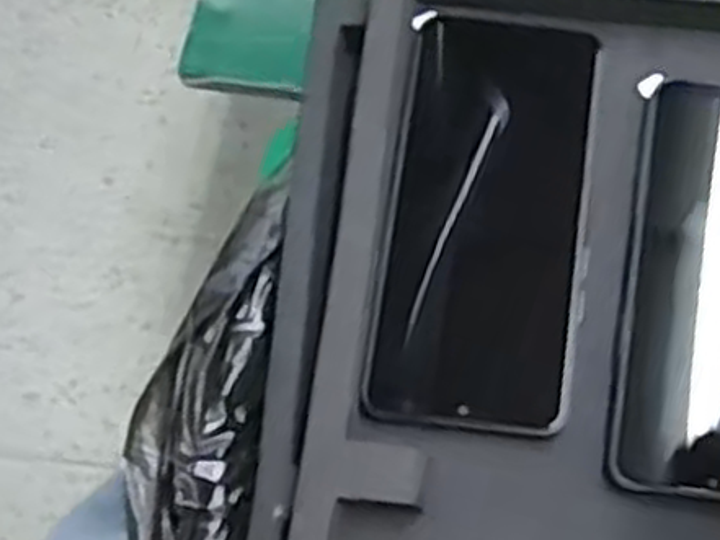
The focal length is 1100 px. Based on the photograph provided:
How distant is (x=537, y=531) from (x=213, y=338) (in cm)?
16.1

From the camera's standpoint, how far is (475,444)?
0.401 meters

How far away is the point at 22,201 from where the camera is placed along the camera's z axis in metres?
1.181

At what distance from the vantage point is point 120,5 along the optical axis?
1.242 meters

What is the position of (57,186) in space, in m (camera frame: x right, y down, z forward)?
(-0.291, -0.082, 1.175)

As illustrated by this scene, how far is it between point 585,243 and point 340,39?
0.143 meters

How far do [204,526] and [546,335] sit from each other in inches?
6.13

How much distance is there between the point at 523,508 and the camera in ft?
1.292

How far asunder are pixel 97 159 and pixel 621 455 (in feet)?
2.886

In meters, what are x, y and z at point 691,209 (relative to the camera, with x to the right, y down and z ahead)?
(0.130, -0.024, 0.419)

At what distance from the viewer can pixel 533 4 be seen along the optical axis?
44.6 cm

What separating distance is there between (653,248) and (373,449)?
132mm

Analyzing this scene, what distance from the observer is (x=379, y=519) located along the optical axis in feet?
1.294

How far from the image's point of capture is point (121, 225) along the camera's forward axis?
114.0cm

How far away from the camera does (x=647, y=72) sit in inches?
17.16

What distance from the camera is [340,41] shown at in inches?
18.88

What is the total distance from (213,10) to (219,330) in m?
0.242

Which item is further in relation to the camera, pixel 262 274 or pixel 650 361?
pixel 262 274

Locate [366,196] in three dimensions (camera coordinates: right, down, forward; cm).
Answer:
(0.4, -2.7, 41.8)
